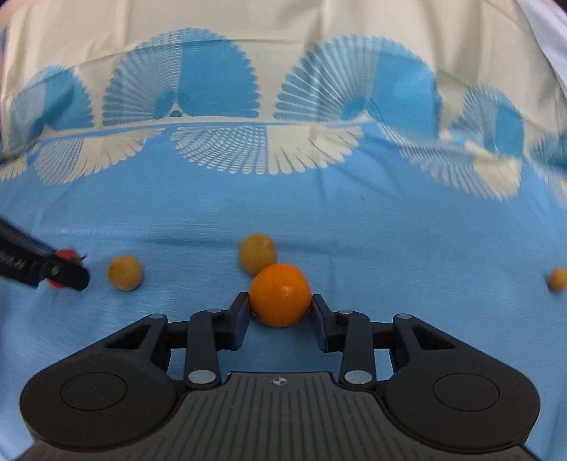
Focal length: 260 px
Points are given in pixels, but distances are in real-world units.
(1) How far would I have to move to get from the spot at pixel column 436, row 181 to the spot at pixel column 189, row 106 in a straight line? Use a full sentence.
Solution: The actual distance between the spot at pixel column 436, row 181 and the spot at pixel column 189, row 106 is close to 362 millimetres.
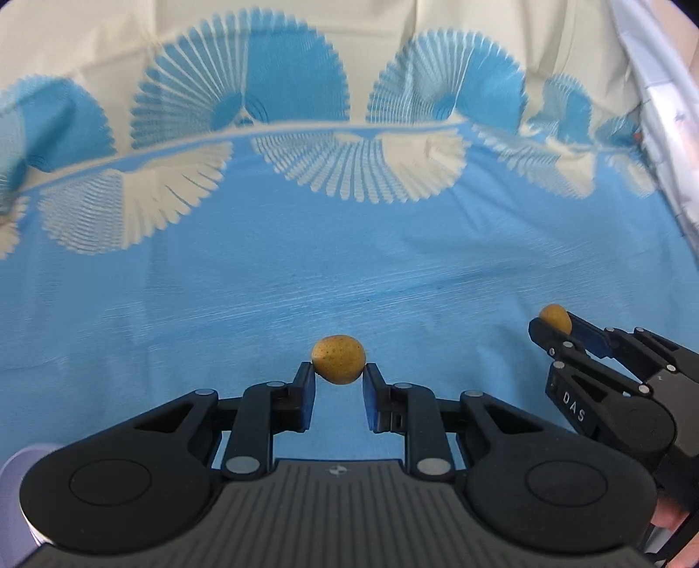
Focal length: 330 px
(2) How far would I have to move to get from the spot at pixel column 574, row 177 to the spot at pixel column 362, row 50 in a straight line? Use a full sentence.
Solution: The actual distance between the spot at pixel column 574, row 177 and the spot at pixel column 362, row 50 is close to 366 millimetres.
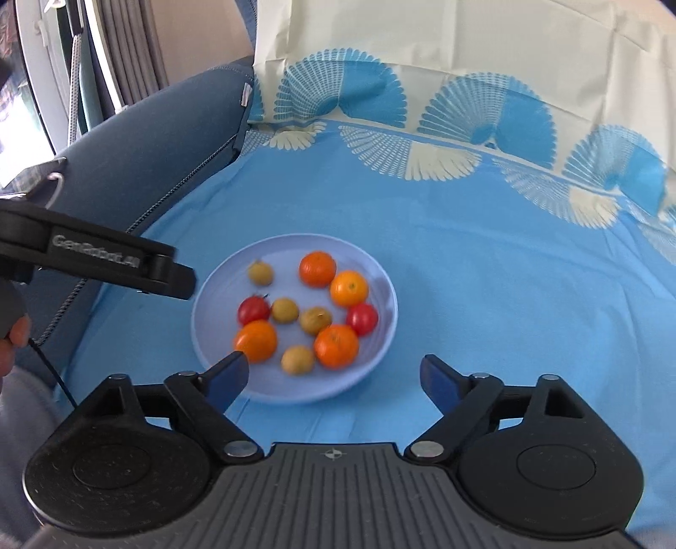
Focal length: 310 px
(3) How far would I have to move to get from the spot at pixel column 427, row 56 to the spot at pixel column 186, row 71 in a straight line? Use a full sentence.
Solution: The actual distance between the spot at pixel column 427, row 56 and the spot at pixel column 186, row 71 is close to 769 millimetres.
